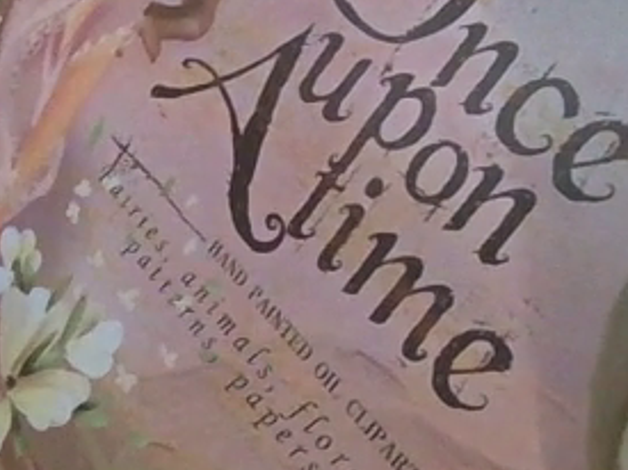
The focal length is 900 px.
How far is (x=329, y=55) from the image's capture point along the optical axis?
4.94 inches

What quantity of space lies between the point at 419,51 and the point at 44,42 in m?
0.075

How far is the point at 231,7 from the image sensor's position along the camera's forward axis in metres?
0.137

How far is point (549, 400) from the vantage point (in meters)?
0.100

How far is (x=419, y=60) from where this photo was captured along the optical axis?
117mm

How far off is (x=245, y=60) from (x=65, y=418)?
0.062 m

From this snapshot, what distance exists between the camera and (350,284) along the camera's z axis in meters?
0.118

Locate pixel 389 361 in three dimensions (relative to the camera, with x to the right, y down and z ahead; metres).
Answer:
(0.010, 0.016, 0.113)

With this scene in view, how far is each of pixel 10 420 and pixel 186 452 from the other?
3.8 centimetres

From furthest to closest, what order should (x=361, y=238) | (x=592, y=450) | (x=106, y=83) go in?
(x=106, y=83) → (x=361, y=238) → (x=592, y=450)

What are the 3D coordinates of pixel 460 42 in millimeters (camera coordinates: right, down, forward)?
(19, -25, 114)

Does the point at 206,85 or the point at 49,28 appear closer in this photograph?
the point at 206,85

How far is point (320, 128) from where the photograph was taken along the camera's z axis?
0.124 meters

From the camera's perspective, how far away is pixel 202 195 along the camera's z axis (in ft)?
0.443

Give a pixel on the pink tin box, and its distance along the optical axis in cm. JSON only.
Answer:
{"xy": [542, 71], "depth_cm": 10.7}

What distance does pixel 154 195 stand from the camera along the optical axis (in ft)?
0.460

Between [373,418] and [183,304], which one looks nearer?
[373,418]

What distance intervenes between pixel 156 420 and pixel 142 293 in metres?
0.019
